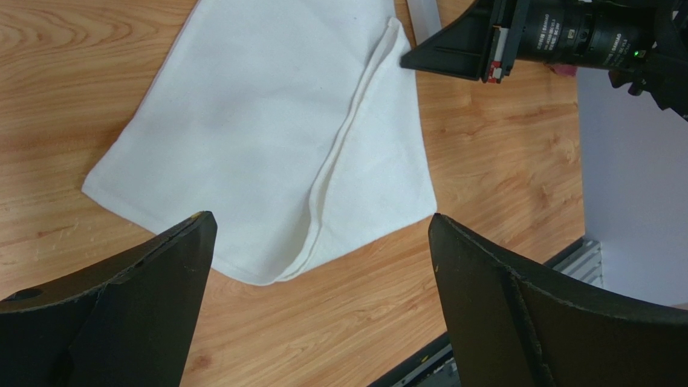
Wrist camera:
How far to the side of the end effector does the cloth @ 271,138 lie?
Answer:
left: 4.8cm
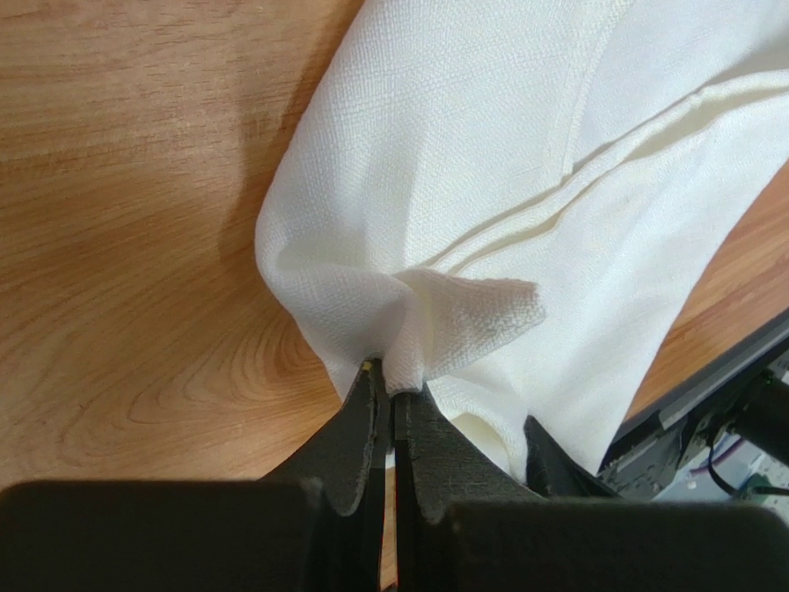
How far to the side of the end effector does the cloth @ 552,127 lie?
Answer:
right: 4.9cm
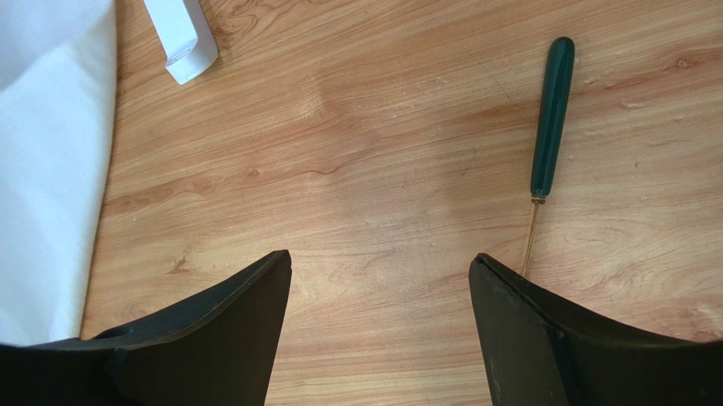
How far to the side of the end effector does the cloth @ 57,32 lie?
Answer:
left: 27.6cm
